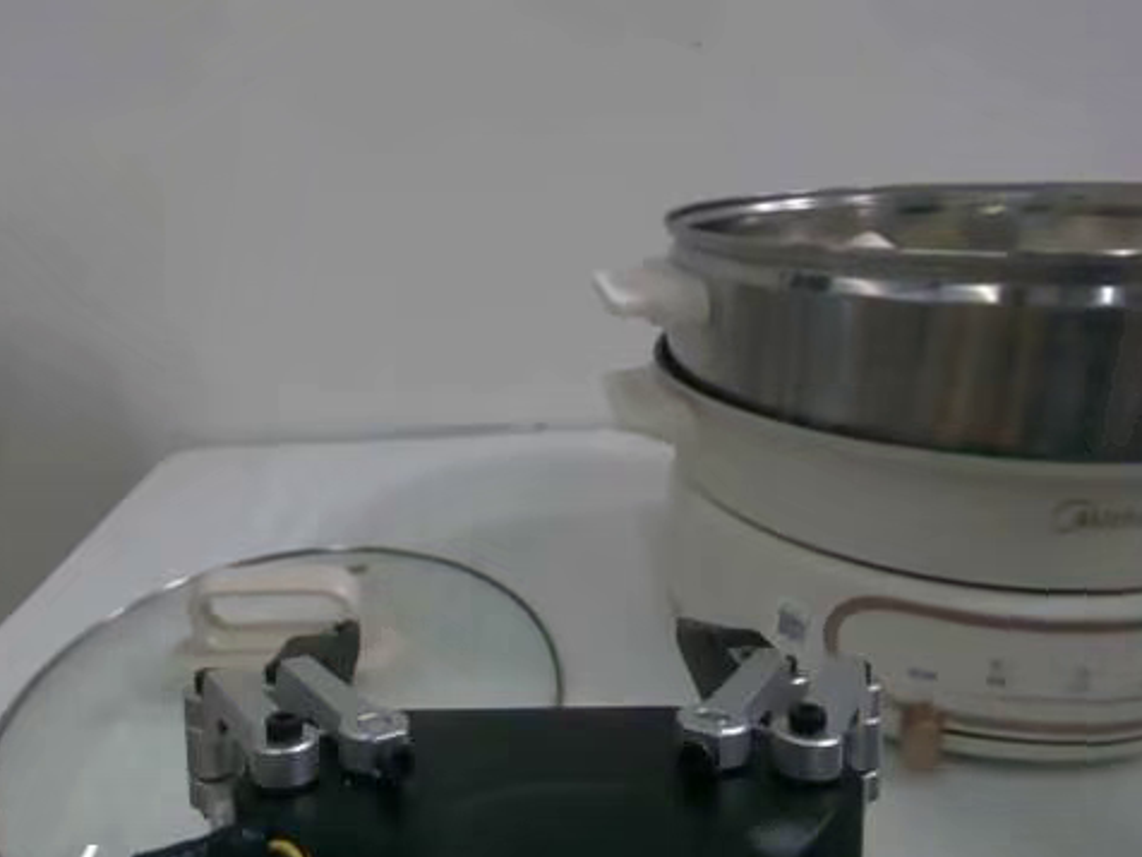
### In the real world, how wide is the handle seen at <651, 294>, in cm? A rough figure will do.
About 5 centimeters, judging by the image.

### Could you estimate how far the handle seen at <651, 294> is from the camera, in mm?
It's roughly 364 millimeters from the lens.

